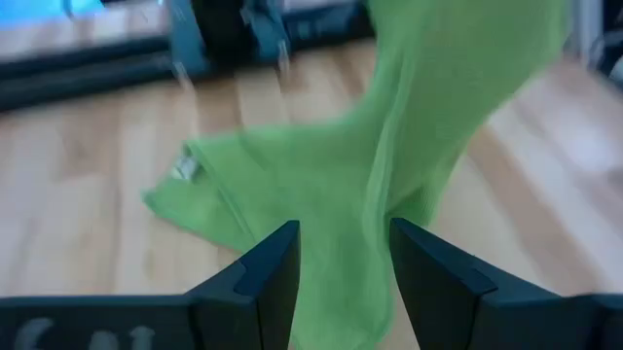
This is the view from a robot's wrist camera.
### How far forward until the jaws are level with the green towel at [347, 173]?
0.149 meters.

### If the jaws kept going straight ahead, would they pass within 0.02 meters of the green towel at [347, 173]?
Nope.

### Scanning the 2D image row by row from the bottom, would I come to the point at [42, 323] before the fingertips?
Yep.

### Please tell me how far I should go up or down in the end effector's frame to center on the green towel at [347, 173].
Down by 0.030 meters.

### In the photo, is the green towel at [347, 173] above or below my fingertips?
Above.

